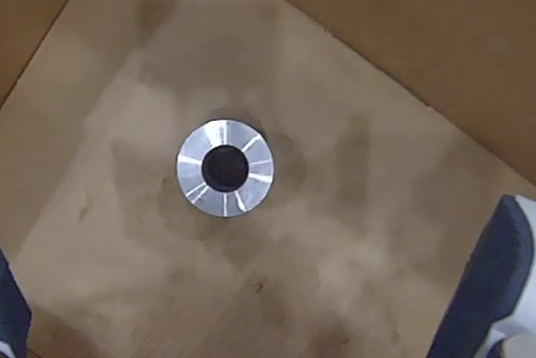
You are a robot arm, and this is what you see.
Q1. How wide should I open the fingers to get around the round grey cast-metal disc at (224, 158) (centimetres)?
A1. 3.8

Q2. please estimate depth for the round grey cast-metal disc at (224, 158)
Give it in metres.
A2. 0.197

